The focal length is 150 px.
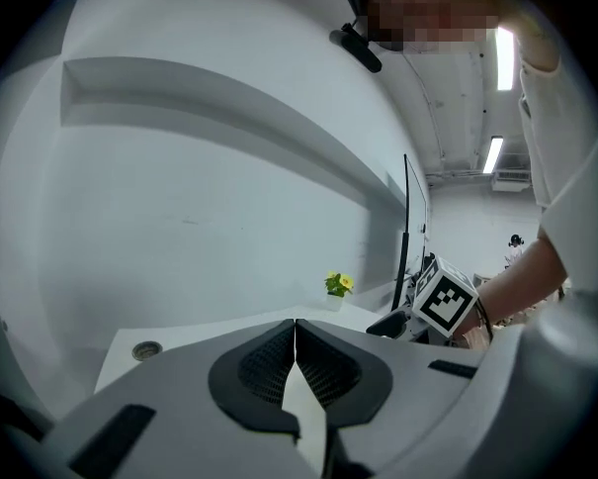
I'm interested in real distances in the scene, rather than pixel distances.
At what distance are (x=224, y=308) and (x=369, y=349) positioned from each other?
0.569 metres

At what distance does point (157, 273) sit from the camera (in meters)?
0.347

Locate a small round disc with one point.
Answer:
[146,351]

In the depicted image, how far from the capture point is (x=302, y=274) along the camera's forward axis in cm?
73.4

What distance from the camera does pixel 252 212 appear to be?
1.812ft

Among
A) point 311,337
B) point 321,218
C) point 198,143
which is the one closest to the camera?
point 311,337

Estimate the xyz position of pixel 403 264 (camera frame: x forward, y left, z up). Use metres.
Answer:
(0.884, -0.706, -0.167)

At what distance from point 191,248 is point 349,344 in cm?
51.4

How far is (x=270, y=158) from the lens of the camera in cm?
58.9

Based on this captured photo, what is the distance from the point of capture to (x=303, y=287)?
29.28 inches

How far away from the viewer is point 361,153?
776 mm

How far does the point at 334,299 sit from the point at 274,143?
71.5 centimetres

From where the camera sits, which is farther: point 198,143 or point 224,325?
point 198,143

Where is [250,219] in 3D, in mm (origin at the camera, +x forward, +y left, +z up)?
(549, 185, 78)

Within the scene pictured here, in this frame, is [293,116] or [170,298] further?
[293,116]

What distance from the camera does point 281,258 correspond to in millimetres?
646

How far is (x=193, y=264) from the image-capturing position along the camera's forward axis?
16.57 inches

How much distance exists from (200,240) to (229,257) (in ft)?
0.392
